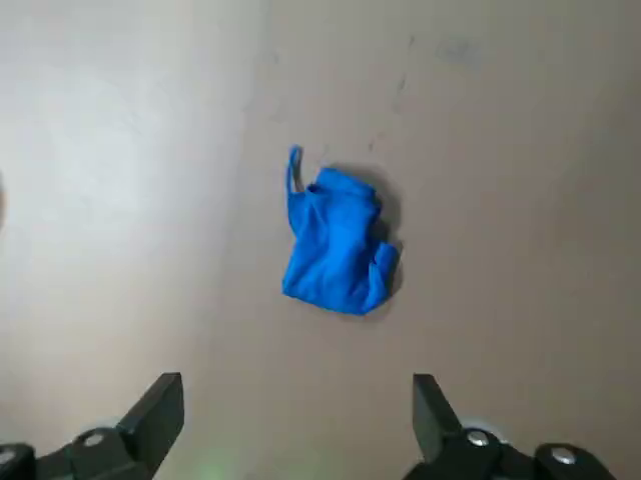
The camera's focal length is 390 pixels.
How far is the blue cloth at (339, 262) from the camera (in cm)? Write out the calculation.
Actual span ≈ 14.4 cm
Endpoints: (338, 311), (342, 173)
Span in pixels = √((342 - 338)² + (311 - 173)²) = 138 px
Distance = focal length · actual span / span in pixels = 390 · 14.4 / 138 = 40.7 cm
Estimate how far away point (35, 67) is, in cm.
38.5
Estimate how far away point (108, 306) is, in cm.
47.2
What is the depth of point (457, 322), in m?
0.427
